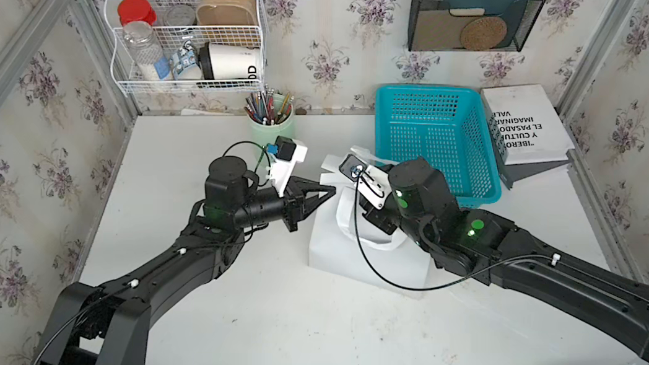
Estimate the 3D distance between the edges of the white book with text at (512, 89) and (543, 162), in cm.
20.6
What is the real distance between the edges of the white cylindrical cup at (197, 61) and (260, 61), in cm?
12.8
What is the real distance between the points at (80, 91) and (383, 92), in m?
0.714
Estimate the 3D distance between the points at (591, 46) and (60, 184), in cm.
126.5
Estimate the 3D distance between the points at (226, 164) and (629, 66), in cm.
92.2
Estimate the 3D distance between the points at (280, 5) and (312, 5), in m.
0.075
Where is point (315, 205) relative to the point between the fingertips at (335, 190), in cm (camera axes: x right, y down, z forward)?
-3.4, 2.4, -1.7
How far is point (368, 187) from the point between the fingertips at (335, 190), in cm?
17.3
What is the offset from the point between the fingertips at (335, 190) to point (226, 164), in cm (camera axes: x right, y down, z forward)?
-16.5, -4.9, -11.3
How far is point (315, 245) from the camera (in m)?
0.861
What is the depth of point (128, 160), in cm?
113.9
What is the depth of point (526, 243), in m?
0.528
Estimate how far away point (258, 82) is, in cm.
95.7
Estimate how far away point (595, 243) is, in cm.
97.9
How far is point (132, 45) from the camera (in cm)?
86.7
